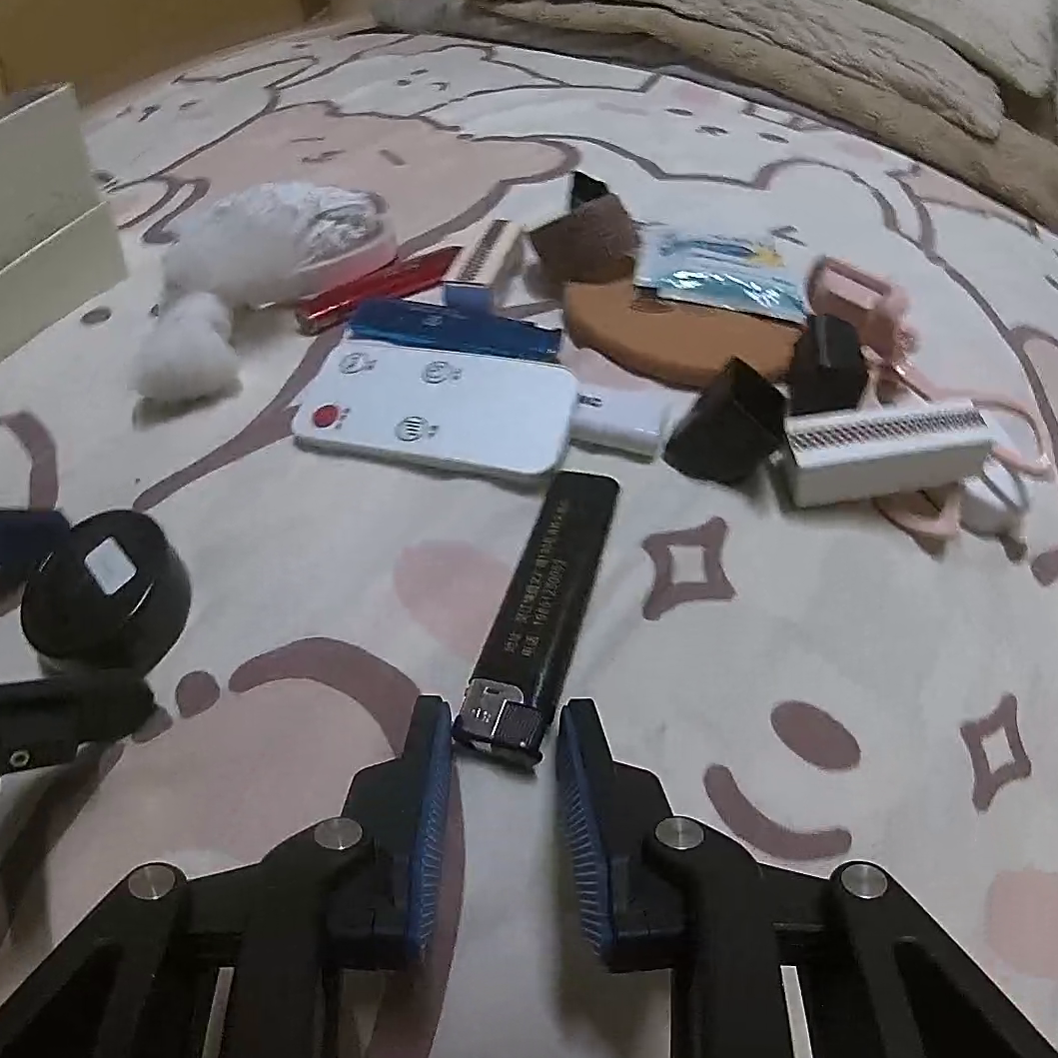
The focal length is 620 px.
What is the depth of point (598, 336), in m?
0.202
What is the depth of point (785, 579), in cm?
14.9
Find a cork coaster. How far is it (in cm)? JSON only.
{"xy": [679, 344], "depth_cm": 19.6}
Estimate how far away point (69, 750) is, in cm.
10.6
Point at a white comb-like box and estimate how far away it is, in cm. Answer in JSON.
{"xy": [896, 448], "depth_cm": 14.3}
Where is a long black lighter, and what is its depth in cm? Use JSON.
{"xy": [513, 691], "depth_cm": 12.4}
